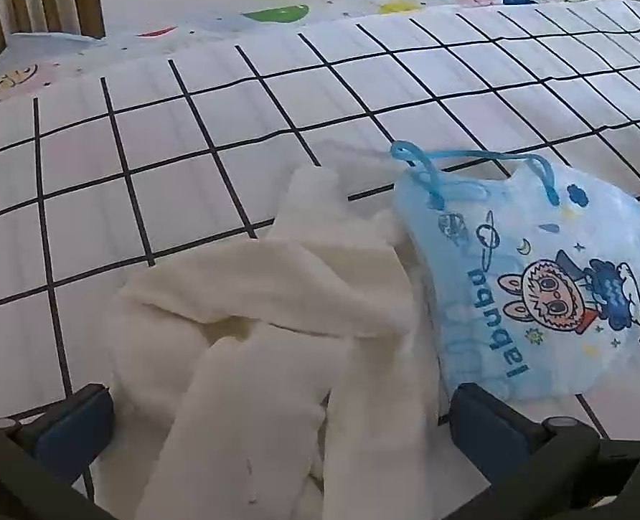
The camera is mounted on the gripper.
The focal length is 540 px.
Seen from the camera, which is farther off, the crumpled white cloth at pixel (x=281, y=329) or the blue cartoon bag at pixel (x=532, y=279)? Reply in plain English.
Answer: The blue cartoon bag is deeper.
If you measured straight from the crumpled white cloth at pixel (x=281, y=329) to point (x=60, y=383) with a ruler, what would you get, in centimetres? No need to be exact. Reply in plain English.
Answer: Looks like 7 cm.
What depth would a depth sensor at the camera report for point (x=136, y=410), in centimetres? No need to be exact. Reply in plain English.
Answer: 14 cm from the camera.
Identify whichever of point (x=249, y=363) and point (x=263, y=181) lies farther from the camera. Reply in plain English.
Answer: Point (x=263, y=181) is deeper.
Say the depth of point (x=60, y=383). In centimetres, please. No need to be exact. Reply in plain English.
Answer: Estimated at 15 cm.
